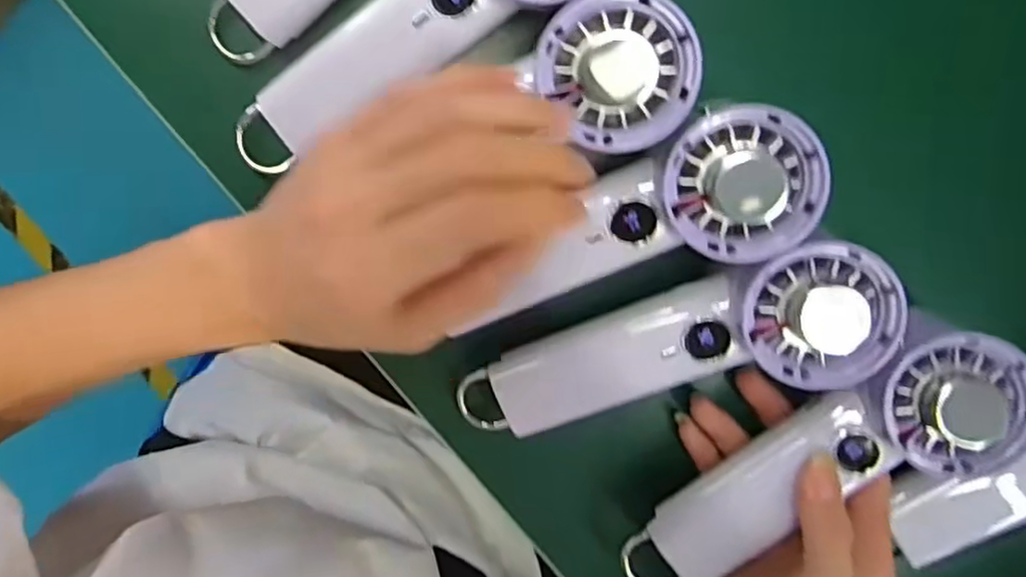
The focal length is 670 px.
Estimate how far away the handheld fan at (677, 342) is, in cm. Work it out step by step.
Opposite edges: (472, 426), (899, 283)
Physical size: about 21.0 cm
Apparent size = sqrt((899 - 472)^2 + (426 - 283)^2) = 450 px
Depth = focal length * physical size / apparent size = 670 * 21.0 / 450 = 31.3 cm
